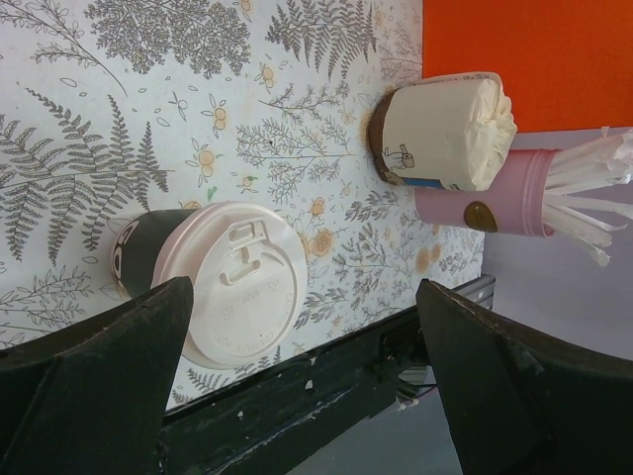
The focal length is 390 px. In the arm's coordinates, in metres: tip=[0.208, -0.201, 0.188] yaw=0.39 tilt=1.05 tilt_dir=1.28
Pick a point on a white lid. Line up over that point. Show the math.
White lid: pixel (240, 254)
Where the gripper would land: (227, 269)
Error right in the picture ≈ 0.009 m
Error up in the picture ≈ 0.005 m
Picture right, in the arm's axes = (cos(yaw), sin(yaw)) = (cos(0.39), sin(0.39)) = (0.925, 0.380)
Picture up, in the arm's axes = (-sin(yaw), cos(yaw)) = (-0.380, 0.925)
Move = error right · picture right + error up · picture up = 0.009 · (0.925, 0.380) + 0.005 · (-0.380, 0.925) = (0.006, 0.008) m
Goal = tip + move = (0.208, -0.201) + (0.006, 0.008) = (0.214, -0.193) m
Length of the move = √(0.006² + 0.008²) = 0.010 m
Lined up already (within 0.02 m)? 0.010 < 0.02, so yes
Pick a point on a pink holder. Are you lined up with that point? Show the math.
Pink holder: pixel (510, 207)
Where the gripper would land: (227, 269)
Error right in the picture ≈ 0.378 m
Error up in the picture ≈ 0.017 m
Picture right, in the arm's axes = (cos(yaw), sin(yaw)) = (cos(0.39), sin(0.39)) = (0.925, 0.380)
Picture up, in the arm's axes = (-sin(yaw), cos(yaw)) = (-0.380, 0.925)
Move = error right · picture right + error up · picture up = 0.378 · (0.925, 0.380) + 0.017 · (-0.380, 0.925) = (0.343, 0.159) m
Goal = tip + move = (0.208, -0.201) + (0.343, 0.159) = (0.551, -0.042) m
Length of the move = √(0.343² + 0.159²) = 0.378 m
Lined up (within 0.02 m)? 0.378 ≥ 0.02, so no
